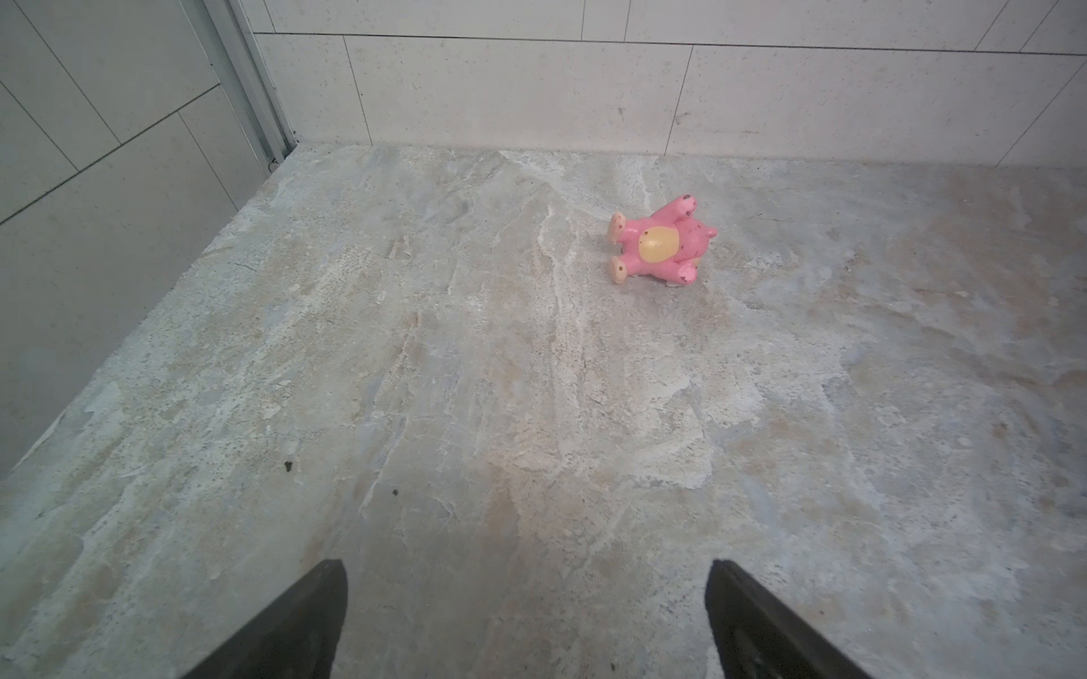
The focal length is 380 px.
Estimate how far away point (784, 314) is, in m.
0.222
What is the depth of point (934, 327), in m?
0.217
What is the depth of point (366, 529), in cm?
15.3
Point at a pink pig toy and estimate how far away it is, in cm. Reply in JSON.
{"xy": [666, 241], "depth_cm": 22.3}
